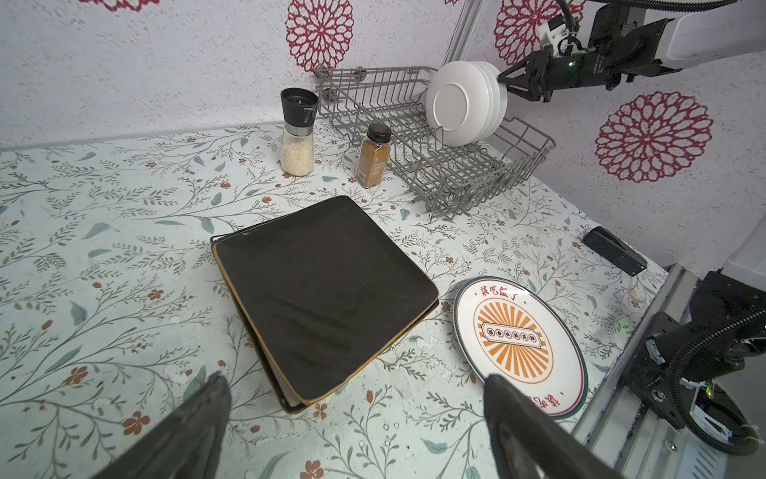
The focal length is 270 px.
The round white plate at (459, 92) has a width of 16.4 cm.
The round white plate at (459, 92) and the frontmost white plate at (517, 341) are 51.9 cm apart.
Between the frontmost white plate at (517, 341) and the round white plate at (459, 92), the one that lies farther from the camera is the round white plate.
